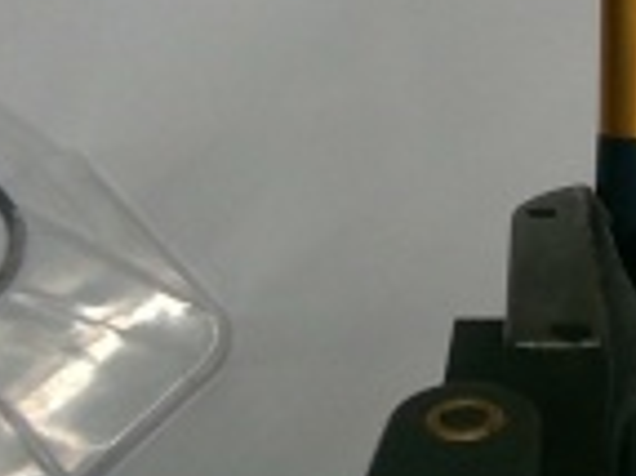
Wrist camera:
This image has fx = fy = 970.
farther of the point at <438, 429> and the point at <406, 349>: the point at <406, 349>
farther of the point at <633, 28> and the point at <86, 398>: the point at <86, 398>
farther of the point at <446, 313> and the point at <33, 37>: the point at <33, 37>
